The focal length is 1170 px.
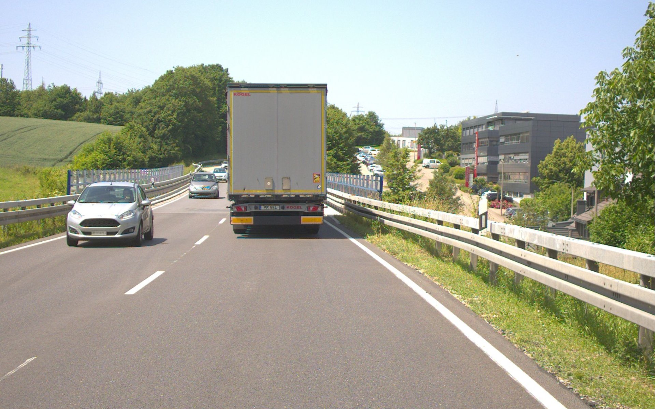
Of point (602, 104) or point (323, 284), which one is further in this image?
point (602, 104)

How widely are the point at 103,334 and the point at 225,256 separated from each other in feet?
38.1

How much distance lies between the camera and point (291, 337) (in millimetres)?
11541

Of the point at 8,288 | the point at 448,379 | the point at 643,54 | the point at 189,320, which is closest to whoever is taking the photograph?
the point at 448,379

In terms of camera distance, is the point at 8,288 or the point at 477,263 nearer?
the point at 8,288

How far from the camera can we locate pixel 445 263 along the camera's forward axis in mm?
21121

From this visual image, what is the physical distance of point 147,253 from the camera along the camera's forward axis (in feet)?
78.7

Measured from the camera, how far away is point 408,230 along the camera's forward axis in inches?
1118

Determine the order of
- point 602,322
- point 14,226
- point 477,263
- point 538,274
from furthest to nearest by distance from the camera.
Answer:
point 14,226, point 477,263, point 538,274, point 602,322

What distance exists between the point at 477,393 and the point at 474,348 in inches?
93.7

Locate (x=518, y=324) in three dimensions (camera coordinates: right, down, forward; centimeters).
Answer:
(204, 130, 1234)

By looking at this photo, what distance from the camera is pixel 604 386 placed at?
9.01 m

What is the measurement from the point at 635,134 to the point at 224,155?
10774mm

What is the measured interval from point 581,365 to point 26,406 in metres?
4.72

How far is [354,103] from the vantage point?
29387mm

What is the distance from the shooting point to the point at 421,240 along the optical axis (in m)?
26.4

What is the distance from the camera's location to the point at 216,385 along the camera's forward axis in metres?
8.68

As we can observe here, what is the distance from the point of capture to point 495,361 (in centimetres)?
990

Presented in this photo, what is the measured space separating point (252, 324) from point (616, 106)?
12525 mm

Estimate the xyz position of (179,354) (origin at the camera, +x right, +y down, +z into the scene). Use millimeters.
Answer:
(-1284, 1354, 10329)

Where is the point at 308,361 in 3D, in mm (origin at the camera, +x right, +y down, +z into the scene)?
(-137, 1350, 9843)

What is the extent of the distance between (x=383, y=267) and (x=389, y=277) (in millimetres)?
1871

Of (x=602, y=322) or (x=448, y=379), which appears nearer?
(x=448, y=379)
